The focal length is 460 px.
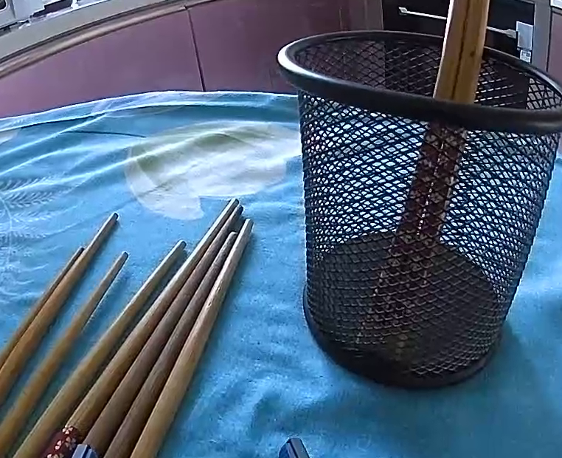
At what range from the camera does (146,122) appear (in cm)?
34.7

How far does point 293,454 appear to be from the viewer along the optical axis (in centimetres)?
10.5

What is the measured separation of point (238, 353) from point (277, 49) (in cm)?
149.6

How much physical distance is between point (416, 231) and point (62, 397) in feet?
0.423

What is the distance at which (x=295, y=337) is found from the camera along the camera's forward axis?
166 millimetres

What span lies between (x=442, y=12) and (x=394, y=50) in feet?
7.227

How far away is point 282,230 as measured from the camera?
223mm

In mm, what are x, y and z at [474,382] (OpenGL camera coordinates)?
(72, -50, -147)

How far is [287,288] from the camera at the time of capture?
0.189m

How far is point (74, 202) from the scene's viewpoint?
0.262 meters

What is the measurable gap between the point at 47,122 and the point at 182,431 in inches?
14.22

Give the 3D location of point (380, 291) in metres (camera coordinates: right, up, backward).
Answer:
(0.030, -0.017, -0.133)

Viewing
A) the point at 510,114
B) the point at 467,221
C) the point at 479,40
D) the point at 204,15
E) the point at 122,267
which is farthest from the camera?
the point at 204,15

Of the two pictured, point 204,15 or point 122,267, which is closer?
point 122,267

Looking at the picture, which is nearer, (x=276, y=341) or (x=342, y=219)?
(x=342, y=219)

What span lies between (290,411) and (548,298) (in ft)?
0.425

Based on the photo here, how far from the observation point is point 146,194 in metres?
0.260

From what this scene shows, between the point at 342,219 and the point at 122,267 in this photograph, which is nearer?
the point at 342,219

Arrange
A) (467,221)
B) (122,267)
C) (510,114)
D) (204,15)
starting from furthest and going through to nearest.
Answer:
(204,15) > (122,267) > (467,221) > (510,114)

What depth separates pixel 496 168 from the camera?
10.2cm

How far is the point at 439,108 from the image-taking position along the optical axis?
0.091m

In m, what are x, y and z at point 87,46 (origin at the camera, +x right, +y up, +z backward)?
(-0.365, 0.395, -0.821)

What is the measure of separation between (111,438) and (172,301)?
0.211ft
